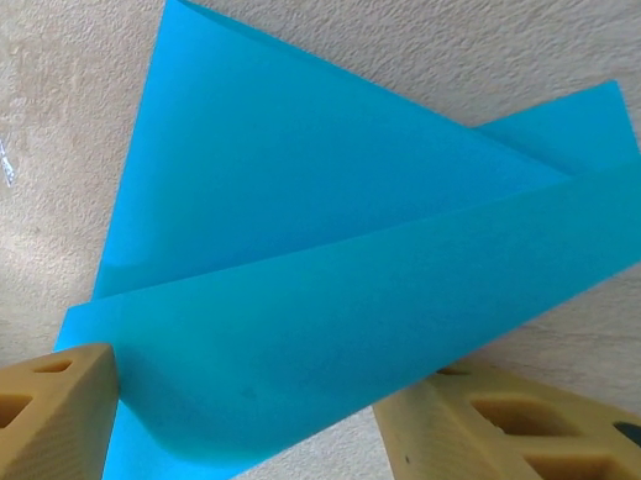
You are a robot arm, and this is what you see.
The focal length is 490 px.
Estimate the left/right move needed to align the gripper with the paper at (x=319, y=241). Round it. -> 1 centimeter to the right.
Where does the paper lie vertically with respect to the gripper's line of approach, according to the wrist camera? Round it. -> 3 centimeters up.
